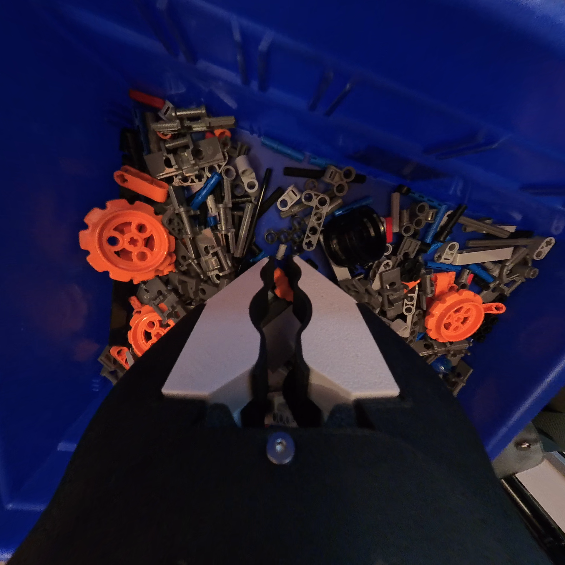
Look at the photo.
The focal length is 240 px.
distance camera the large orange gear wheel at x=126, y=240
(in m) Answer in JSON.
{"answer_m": 0.115}

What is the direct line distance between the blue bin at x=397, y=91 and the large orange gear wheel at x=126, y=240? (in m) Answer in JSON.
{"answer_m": 0.122}

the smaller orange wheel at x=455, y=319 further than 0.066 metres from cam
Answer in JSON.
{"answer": true}

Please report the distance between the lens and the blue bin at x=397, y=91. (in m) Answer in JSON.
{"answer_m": 0.062}

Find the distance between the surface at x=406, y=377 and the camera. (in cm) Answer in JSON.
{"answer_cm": 6.7}

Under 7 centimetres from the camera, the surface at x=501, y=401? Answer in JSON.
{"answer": false}

